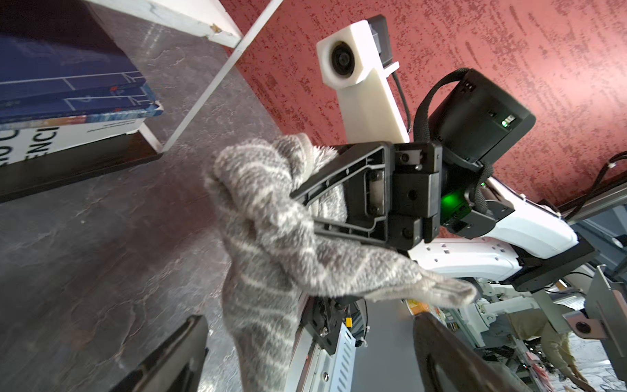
How far is the cloth at (269, 239) from me, looking through this camera? Roughly is fine. Answer: The cloth at (269, 239) sits about 10 cm away.
Guess how far the point at (182, 204) is from the lens. Roughly is fine. Answer: Approximately 28 cm.
At what distance from the camera does the point at (121, 253) appear? Roughly is fine. Answer: The camera is 21 cm from the point at (121, 253).
Do you think the point at (577, 67) or the point at (147, 246) is closer to the camera? Answer: the point at (147, 246)
distance from camera to the point at (504, 127)? Roughly is fine. Answer: Roughly 19 cm from the viewpoint.
Which sits closer to the camera, the point at (577, 319) or the point at (499, 98), in this frame? Answer: The point at (499, 98) is closest.
Now find how far the cloth at (269, 239) is from the point at (182, 204). Roughly is fine. Answer: Around 23 cm.
